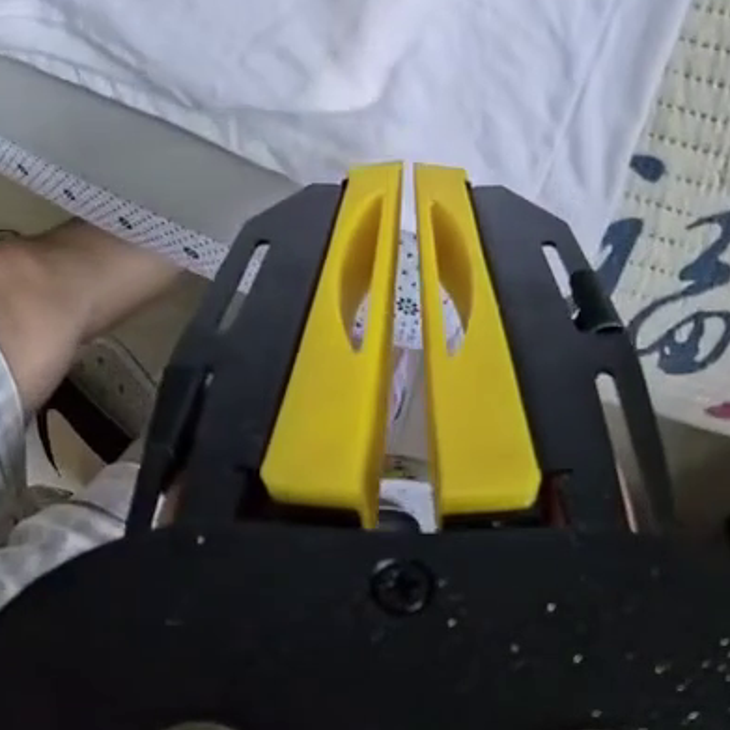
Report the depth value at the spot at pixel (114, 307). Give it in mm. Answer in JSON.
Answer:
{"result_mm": 533}
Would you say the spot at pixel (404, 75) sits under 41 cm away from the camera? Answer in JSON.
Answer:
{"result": true}
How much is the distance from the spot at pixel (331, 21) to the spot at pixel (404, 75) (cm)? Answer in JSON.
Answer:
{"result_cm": 4.4}
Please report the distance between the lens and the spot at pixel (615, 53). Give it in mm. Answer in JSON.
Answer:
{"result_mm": 189}
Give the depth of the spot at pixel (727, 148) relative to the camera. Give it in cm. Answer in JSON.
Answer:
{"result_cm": 19.7}
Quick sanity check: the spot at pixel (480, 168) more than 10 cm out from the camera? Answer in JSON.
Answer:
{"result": true}
